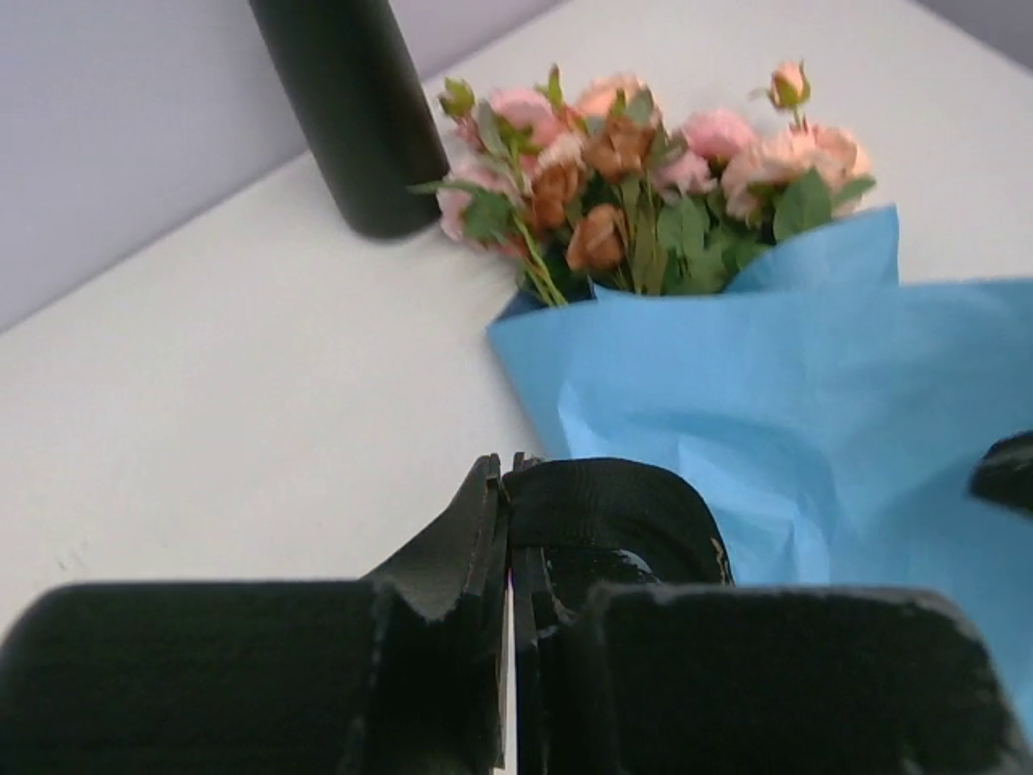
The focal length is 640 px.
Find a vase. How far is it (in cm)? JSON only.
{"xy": [339, 52], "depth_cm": 37.4}
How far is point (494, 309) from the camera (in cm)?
48.4
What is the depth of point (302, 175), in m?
0.559
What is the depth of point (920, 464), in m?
0.293
